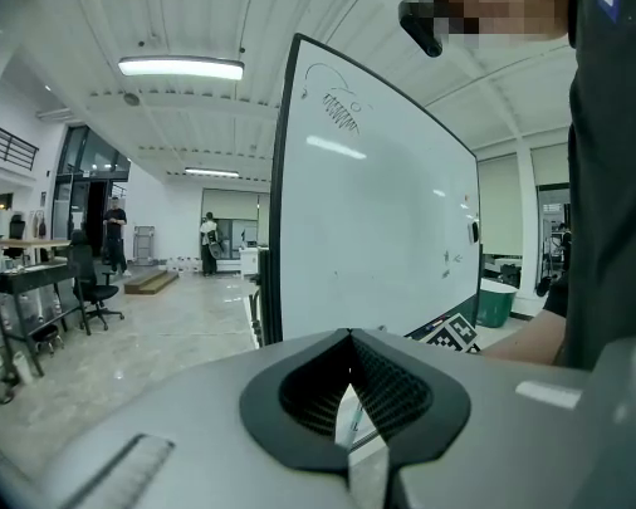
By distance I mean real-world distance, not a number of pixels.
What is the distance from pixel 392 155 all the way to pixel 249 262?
4890 millimetres

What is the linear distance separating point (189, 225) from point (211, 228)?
0.80m

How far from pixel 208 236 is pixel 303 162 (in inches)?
206.38

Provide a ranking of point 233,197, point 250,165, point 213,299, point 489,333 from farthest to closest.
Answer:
point 233,197 → point 250,165 → point 213,299 → point 489,333

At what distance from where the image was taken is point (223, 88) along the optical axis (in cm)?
165.4

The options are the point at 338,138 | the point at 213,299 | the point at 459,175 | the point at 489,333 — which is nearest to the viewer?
the point at 338,138

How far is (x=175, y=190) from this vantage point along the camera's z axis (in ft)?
14.82

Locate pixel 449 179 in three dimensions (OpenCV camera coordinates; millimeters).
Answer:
(567, -327, 664)

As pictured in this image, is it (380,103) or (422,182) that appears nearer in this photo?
(380,103)

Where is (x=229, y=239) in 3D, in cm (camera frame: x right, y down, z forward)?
(-234.4, -37.1, 486.2)

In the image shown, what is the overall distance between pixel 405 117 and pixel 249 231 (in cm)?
489.9

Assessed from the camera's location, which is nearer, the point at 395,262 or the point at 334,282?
the point at 334,282

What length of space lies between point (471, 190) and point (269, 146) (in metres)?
3.52

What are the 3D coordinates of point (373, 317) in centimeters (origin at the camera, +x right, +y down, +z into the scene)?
(15.4, 18.0, 50.8)

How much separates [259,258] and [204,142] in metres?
3.93

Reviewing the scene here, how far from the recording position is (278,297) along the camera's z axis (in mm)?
378

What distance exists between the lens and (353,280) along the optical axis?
1.514 ft

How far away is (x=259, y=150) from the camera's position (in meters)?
3.45

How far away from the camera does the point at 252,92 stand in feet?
5.80

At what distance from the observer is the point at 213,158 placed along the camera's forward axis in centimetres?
362.9

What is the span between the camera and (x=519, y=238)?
5.968 feet

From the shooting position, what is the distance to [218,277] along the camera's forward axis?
4.89 m

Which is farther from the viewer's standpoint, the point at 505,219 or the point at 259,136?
the point at 259,136
